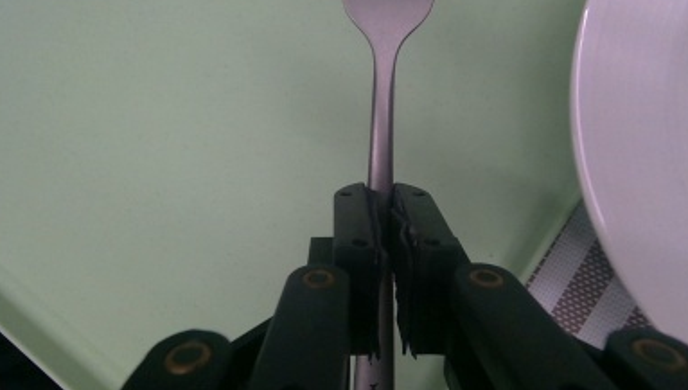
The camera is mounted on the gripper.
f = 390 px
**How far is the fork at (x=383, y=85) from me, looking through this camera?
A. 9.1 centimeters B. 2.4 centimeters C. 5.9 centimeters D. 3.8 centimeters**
A

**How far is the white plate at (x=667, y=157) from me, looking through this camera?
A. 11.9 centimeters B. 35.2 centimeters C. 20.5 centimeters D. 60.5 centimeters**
A

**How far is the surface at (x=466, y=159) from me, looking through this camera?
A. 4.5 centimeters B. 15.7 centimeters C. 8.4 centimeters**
B

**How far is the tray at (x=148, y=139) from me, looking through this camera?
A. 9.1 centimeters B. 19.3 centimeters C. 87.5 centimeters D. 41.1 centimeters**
B

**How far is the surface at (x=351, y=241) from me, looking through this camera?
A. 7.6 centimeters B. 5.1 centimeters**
A

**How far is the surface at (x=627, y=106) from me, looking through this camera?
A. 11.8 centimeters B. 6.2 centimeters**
A

